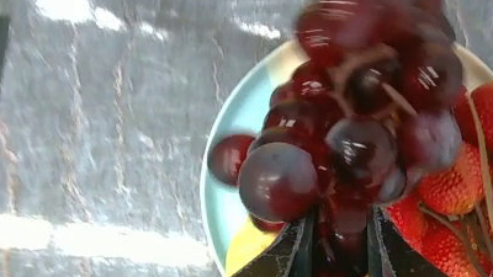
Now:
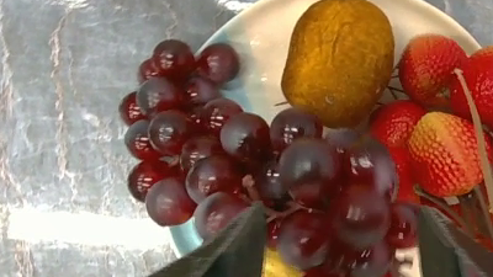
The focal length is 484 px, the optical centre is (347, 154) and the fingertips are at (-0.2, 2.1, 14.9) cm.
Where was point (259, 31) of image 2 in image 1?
[294, 64]
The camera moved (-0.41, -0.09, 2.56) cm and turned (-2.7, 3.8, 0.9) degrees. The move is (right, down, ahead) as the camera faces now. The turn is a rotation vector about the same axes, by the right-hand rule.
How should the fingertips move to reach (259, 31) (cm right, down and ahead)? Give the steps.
In image 1: (294, 64)
Lens distortion: small
With the camera's turn undone = (294, 64) rotated by (2.7, -3.8, -0.9) degrees = (259, 40)
Disparity in y = 40 - 31 = 9 px, too small to triangulate
Estimated depth ≈ 26.1 cm
Right of the camera = (x - centre x) * depth / focal length = (259 - 347) * 26.1 / 484 = -4.7 cm
Down from the camera = (y - centre y) * depth / focal length = (31 - 154) * 26.1 / 484 = -6.6 cm
From the fingertips = (right, down, depth) - fingertips = (-4.7, -6.6, 26.1) - (-0.2, 2.1, 14.9) = (-4.5, -8.7, 11.2) cm
Would closing now pinch that exact spot? no
